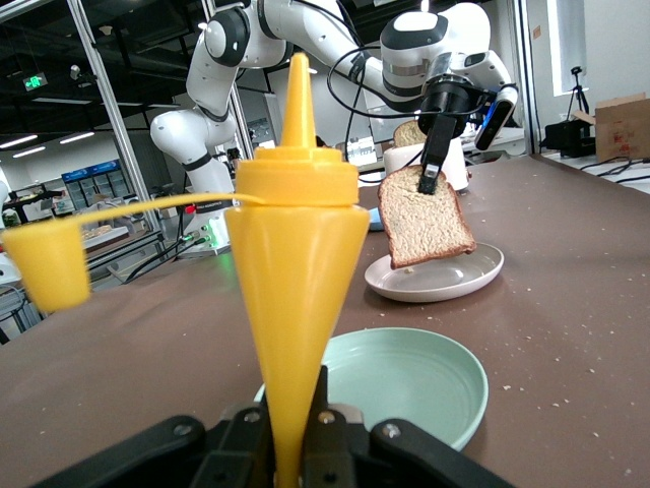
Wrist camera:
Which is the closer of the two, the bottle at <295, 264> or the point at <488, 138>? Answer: The bottle at <295, 264>.
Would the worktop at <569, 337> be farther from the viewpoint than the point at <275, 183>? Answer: Yes.
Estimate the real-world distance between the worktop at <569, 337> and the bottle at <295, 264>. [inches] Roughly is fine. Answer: Around 15 inches.
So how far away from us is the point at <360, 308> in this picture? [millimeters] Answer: Around 544 millimeters.
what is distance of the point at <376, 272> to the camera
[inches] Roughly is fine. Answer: Around 24 inches.
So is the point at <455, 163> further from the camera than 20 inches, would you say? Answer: Yes.
